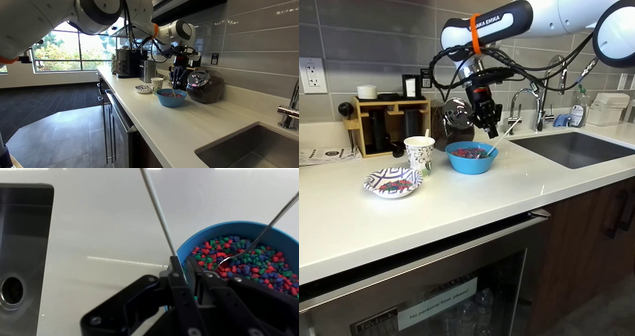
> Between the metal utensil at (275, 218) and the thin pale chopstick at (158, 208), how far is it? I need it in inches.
~6.4 in
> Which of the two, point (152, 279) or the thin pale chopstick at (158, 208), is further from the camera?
the thin pale chopstick at (158, 208)
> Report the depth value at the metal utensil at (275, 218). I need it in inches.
~7.5 in
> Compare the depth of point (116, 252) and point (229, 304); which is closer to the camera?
point (229, 304)
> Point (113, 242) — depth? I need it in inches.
~11.9 in
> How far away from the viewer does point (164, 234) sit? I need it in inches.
~11.1 in
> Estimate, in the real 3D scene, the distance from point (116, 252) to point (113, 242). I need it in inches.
~0.7 in
